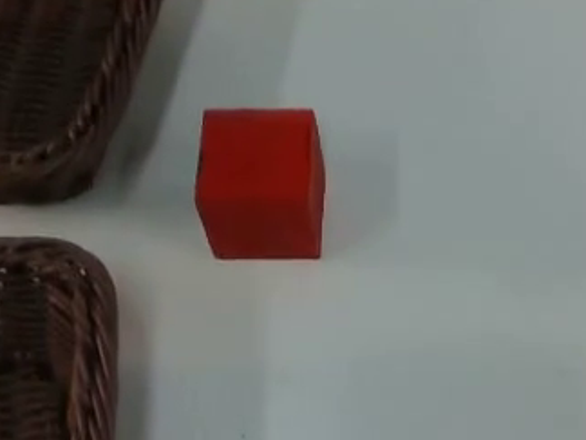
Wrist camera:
(1) In the real world, how wide is the red cube?
Solution: 0.056m.
(2) Let me know the depth of the red cube.
Solution: 0.472m.
